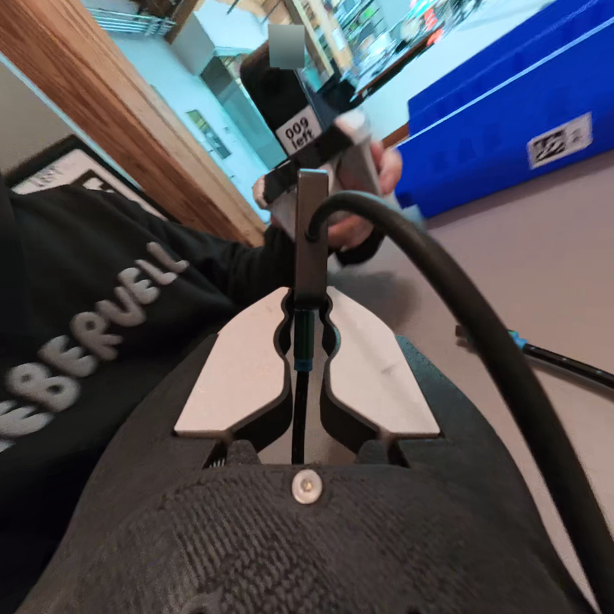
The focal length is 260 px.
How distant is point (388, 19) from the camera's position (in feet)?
14.35

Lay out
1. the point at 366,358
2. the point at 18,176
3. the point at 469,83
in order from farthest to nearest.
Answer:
1. the point at 18,176
2. the point at 469,83
3. the point at 366,358

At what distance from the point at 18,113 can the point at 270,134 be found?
11.783 feet

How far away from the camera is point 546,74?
20.8 centimetres

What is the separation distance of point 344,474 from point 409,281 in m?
0.26

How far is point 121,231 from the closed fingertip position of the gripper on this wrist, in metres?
0.34

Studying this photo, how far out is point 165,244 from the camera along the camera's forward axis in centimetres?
40.0

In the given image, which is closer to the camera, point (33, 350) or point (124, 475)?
point (124, 475)

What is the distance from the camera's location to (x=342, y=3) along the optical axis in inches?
179.56

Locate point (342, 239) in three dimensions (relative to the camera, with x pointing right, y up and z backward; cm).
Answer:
(3.4, 6.4, -24.7)

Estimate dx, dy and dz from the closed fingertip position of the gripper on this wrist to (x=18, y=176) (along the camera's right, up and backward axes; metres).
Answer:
(-0.621, 0.273, -0.409)

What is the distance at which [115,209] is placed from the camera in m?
0.36

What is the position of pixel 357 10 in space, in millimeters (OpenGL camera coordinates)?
(884, 5166, -4492)

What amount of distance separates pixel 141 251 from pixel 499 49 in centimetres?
55.0

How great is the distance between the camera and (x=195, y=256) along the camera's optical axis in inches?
16.64

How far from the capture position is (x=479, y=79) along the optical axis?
0.36 meters

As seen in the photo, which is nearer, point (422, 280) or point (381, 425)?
point (381, 425)

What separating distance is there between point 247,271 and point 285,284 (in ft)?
0.25

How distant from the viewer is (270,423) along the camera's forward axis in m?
0.07

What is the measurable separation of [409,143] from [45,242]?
412 mm

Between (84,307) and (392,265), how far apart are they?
0.36 metres

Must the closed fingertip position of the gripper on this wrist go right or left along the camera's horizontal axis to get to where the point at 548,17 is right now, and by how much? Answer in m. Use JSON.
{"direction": "right", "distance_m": 0.287}

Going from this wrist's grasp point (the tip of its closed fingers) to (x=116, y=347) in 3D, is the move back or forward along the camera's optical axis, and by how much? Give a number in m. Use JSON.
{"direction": "forward", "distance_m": 0.150}

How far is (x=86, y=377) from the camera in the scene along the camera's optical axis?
10.50 inches

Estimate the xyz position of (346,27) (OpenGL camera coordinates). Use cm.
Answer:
(70.3, 500.9, -462.4)

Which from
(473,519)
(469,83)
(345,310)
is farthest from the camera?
(469,83)

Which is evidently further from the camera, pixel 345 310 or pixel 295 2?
pixel 295 2
